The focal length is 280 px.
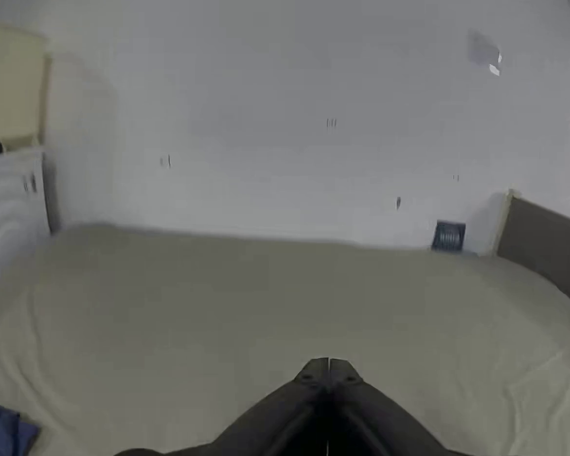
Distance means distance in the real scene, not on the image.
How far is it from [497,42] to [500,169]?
659 millimetres

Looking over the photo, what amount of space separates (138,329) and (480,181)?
4.643 feet

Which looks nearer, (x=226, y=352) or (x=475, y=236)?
(x=226, y=352)

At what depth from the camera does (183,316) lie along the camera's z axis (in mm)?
552

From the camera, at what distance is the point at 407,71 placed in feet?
3.081

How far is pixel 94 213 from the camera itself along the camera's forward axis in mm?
1113

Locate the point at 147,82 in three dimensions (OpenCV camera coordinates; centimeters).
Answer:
(-58.0, -58.6, 95.5)

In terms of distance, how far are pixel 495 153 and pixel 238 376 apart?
1.383 meters

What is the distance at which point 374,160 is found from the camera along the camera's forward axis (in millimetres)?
1058

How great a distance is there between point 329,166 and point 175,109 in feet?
2.158

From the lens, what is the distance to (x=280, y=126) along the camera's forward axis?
102.2 cm

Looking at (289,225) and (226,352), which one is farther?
(289,225)

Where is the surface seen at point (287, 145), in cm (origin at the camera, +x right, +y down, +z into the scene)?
(0.3, -31.8, 104.4)

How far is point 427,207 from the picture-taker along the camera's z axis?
1115mm

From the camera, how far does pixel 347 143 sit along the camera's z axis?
40.89 inches

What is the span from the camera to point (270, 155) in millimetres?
1054

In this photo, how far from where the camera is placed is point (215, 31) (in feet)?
2.947

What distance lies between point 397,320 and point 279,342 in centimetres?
28.4

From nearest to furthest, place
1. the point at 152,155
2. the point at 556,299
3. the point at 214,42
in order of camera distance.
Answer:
the point at 556,299
the point at 214,42
the point at 152,155

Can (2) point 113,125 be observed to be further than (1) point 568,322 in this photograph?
Yes

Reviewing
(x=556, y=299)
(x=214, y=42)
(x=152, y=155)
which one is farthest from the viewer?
(x=152, y=155)

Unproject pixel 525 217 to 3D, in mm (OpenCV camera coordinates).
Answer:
(1072, -69, 922)

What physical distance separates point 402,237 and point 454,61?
0.849 metres
